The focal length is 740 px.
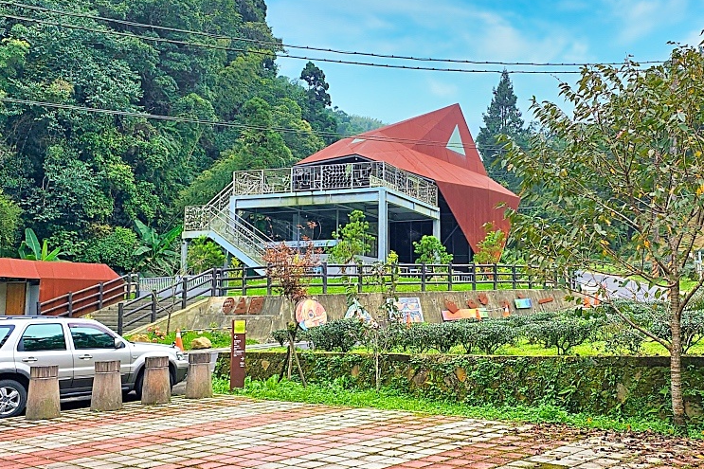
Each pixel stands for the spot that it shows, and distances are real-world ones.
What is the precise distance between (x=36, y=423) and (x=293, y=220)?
1131 inches

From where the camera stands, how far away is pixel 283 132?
161 ft

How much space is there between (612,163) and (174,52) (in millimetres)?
42309

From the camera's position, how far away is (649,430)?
7430 mm

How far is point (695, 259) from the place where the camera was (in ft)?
33.7

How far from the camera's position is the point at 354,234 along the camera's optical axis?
27522 millimetres

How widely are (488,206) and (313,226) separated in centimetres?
1005

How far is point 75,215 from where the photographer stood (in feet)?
118

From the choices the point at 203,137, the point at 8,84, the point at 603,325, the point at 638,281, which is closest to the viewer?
the point at 638,281

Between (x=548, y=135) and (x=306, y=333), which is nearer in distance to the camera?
(x=548, y=135)

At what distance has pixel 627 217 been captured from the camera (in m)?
7.64

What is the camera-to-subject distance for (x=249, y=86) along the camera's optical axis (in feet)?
166

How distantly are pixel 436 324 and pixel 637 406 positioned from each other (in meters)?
3.99

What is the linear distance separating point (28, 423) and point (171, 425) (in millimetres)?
1774

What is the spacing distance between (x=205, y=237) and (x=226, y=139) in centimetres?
1942

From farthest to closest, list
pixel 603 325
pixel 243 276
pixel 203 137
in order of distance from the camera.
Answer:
1. pixel 203 137
2. pixel 243 276
3. pixel 603 325

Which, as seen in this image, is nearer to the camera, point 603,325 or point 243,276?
point 603,325

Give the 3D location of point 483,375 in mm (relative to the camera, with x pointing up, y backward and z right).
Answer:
(-1815, -9409, 1696)

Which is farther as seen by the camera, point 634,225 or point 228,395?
point 228,395

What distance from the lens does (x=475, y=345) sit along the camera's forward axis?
10865 mm

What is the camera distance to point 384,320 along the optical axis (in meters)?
12.3

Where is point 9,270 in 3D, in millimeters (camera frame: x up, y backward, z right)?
(-1114, -23609, -10532)

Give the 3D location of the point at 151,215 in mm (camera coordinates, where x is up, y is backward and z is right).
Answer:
(999, -39826, -10549)
